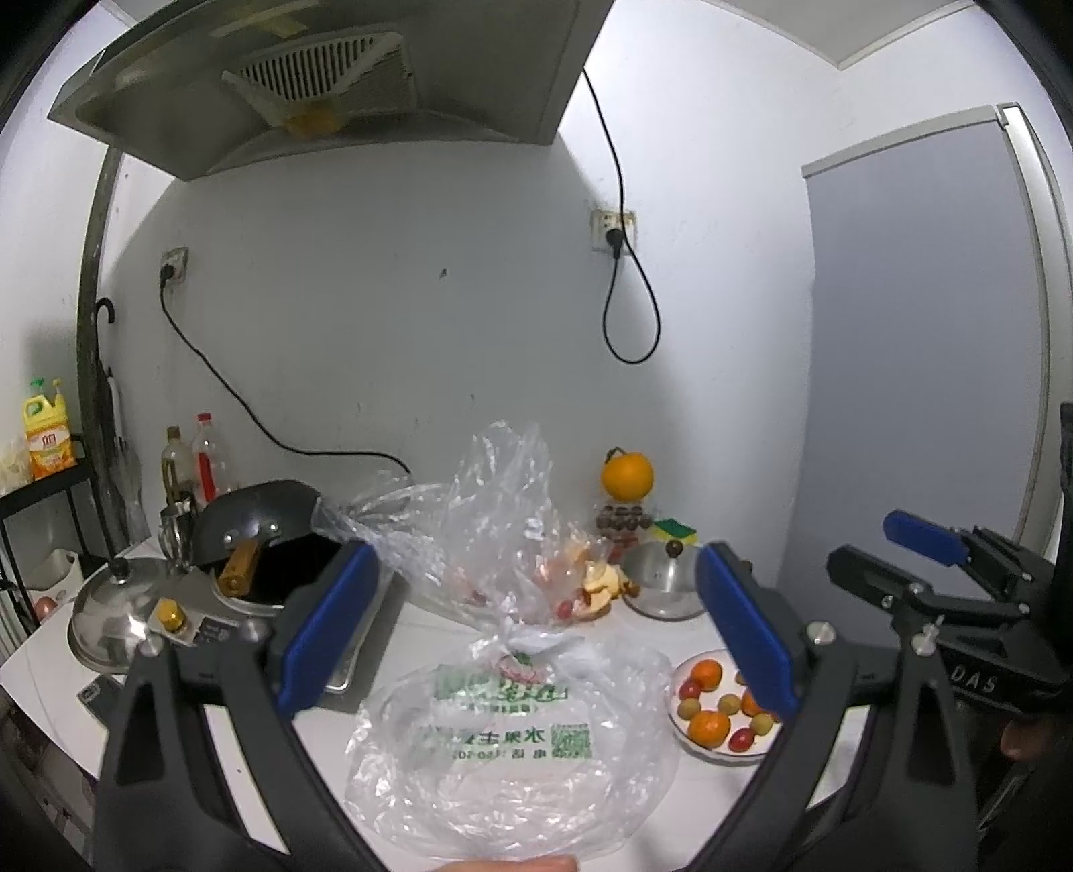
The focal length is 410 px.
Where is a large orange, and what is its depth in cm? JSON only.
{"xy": [626, 475], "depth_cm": 71.0}
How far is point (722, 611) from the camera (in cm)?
9.5
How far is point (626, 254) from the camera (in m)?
0.761
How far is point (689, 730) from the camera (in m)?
0.314
